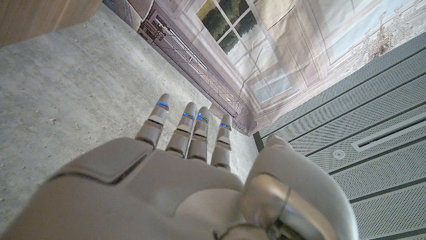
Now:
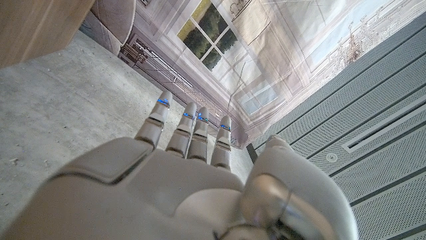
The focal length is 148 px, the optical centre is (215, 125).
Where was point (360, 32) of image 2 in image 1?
[392, 24]
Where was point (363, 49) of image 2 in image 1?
[392, 43]
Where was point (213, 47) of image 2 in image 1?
[232, 29]
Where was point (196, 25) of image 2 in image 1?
[216, 5]
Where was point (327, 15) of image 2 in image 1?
[358, 2]
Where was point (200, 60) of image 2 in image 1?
[216, 42]
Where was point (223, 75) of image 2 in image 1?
[238, 59]
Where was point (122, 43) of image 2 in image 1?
[142, 19]
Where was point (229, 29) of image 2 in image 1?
[250, 11]
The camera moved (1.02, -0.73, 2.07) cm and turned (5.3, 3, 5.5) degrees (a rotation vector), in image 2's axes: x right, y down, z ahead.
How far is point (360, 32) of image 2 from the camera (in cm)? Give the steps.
Match in image 1: (392, 24)
Lens distortion: small, but non-square pixels can throw off triangulation
Depth ≈ 62.3 cm
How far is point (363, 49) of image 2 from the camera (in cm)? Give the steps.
Match in image 1: (392, 43)
Lens distortion: small, but non-square pixels can throw off triangulation
Depth ≈ 68.8 cm
